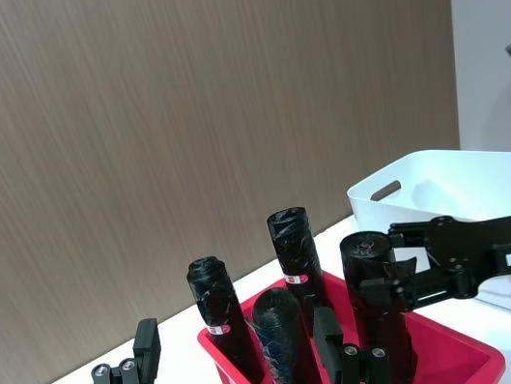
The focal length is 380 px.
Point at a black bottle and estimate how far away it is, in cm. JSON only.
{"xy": [210, 280], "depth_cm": 38.8}
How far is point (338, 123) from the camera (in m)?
0.692
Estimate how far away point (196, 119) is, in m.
0.576
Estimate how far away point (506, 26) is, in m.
0.692
